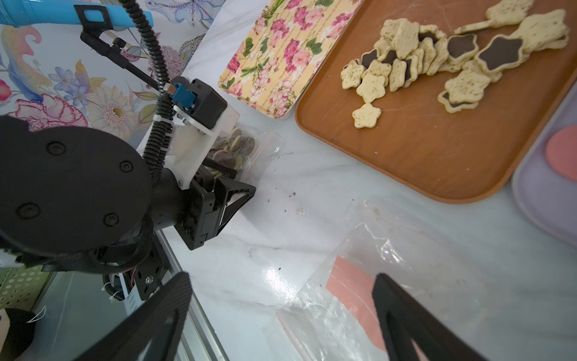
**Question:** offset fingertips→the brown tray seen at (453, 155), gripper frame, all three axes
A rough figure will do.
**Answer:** 16cm to the right, 2cm up and 11cm forward to get there.

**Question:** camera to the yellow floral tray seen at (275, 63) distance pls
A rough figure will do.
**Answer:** 36cm.

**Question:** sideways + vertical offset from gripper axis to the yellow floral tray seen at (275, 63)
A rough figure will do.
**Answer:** 1cm to the left and 9cm up, then it's aligned.

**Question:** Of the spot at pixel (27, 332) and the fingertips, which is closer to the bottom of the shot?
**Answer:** The spot at pixel (27, 332) is nearer the bottom of the shot than the fingertips.

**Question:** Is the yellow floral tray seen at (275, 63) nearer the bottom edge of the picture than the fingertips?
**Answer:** No.

